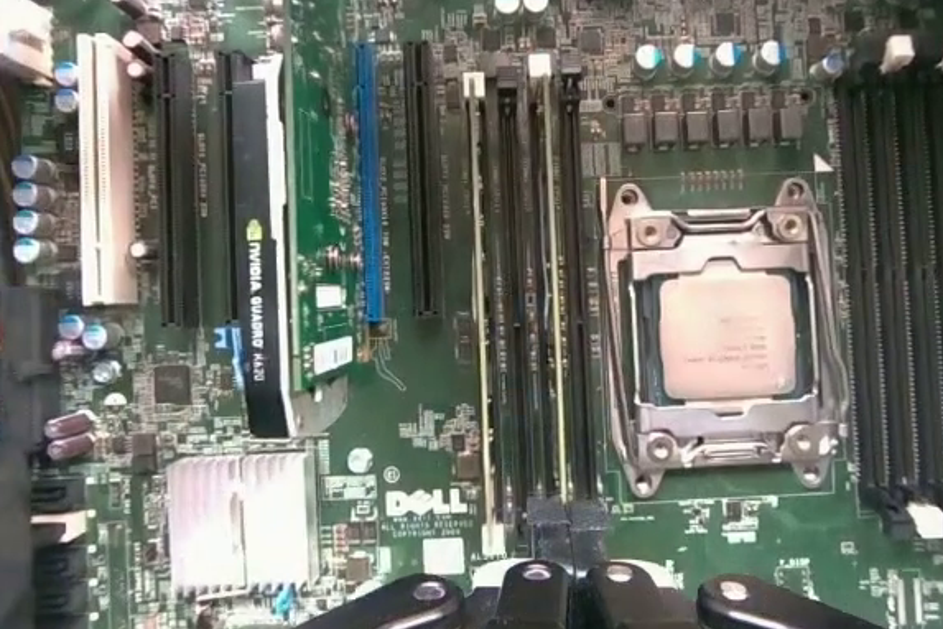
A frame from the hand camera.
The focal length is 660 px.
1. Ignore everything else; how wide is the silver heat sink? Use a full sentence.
The true width of the silver heat sink is 43 millimetres.
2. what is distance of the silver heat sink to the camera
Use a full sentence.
The silver heat sink appears at a camera distance of 204 millimetres.
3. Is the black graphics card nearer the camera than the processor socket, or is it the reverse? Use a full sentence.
The nearer to the camera, of the black graphics card and the processor socket, is the black graphics card.
